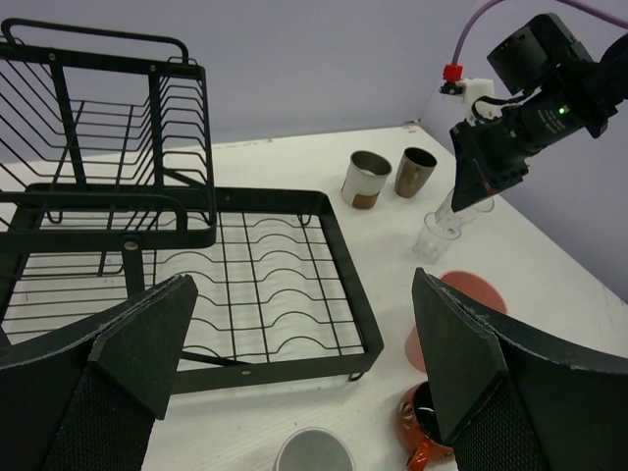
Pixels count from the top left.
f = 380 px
(1) What is the fingertip distance to the rack at (285, 314)? No need to be exact.
Solution: 35 cm
